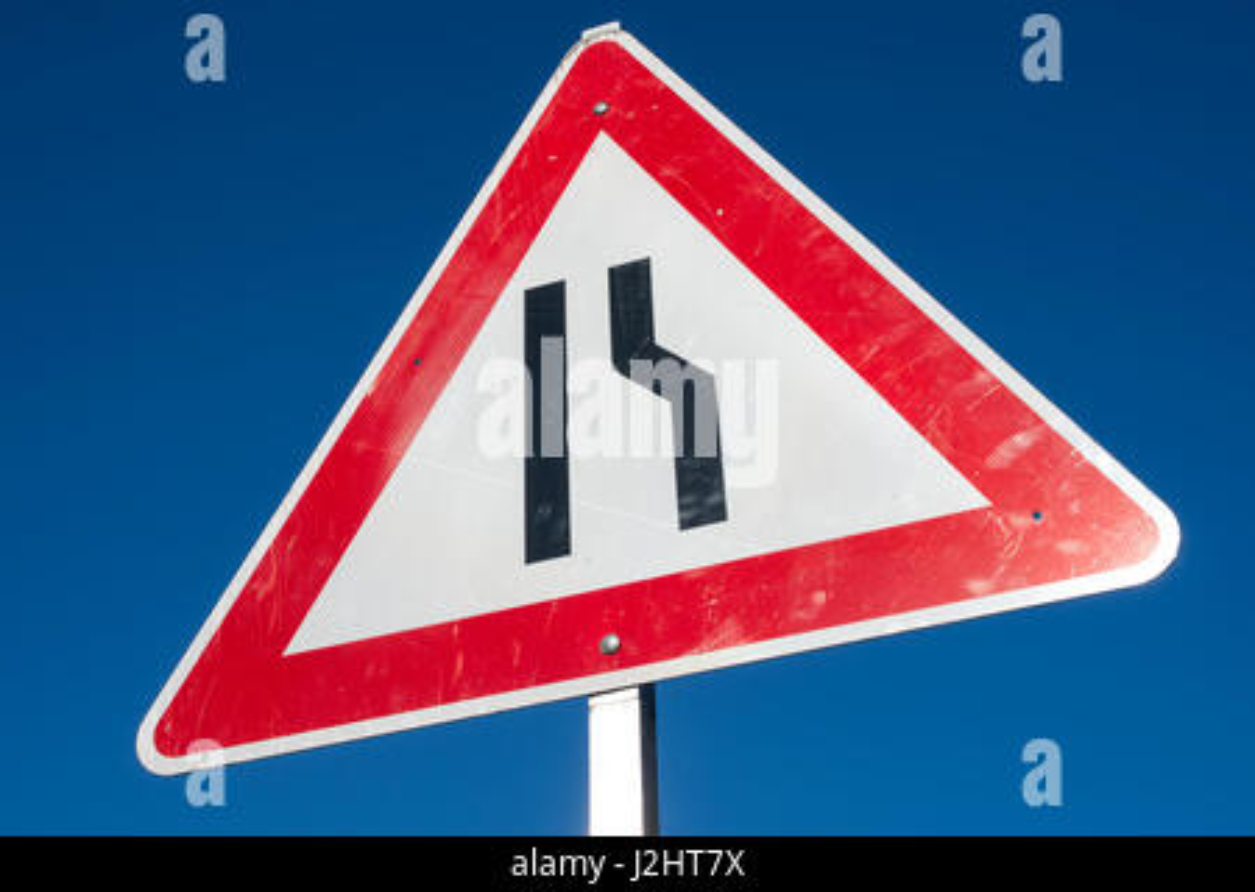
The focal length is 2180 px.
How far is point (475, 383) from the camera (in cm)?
207.4
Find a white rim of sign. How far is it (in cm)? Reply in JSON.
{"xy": [706, 659], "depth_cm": 180.5}
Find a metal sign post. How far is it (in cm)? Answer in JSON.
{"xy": [623, 765], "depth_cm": 175.8}
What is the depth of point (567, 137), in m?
2.183
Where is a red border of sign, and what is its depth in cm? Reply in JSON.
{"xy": [667, 609], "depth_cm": 183.4}
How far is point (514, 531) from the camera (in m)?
1.942
